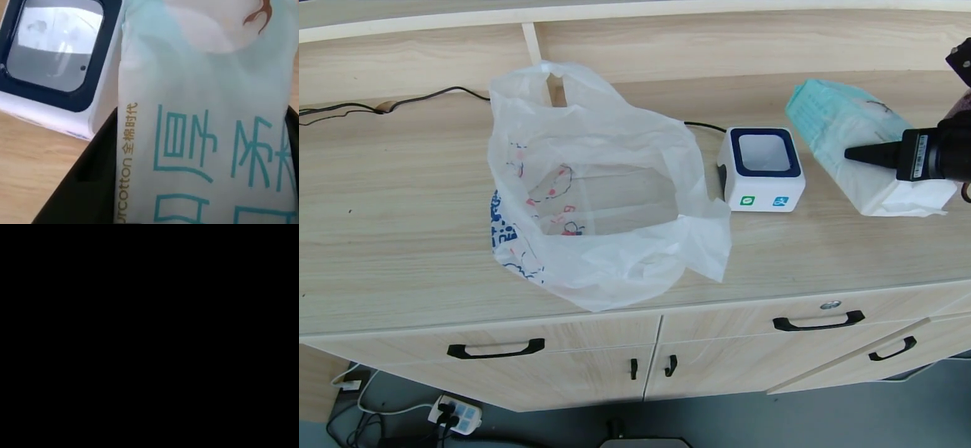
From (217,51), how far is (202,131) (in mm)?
31

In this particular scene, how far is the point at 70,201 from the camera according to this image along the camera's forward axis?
0.077m

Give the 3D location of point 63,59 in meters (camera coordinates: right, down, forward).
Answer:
(-0.060, -0.038, 0.189)

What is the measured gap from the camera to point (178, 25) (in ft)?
0.311

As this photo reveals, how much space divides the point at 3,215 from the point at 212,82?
0.764ft

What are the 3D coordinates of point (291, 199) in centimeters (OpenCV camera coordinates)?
(4.9, 3.1, 8.0)

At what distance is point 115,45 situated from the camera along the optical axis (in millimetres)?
181

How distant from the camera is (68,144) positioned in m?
0.237

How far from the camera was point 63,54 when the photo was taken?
7.45 inches

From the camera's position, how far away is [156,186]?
0.084 meters

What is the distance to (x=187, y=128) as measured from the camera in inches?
3.42

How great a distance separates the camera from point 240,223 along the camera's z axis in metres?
0.079

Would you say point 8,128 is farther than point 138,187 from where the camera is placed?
Yes

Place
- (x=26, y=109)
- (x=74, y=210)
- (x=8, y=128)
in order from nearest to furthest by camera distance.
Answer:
(x=74, y=210)
(x=26, y=109)
(x=8, y=128)

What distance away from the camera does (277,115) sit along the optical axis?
8.6 centimetres

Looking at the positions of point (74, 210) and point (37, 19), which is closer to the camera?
point (74, 210)

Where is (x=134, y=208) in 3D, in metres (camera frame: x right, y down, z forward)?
(-0.005, 0.032, 0.083)

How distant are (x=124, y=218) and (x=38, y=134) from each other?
7.43 inches

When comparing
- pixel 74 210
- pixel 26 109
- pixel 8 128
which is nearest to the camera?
pixel 74 210

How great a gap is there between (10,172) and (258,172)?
0.760ft

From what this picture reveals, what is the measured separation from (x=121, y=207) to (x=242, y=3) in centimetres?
8.7
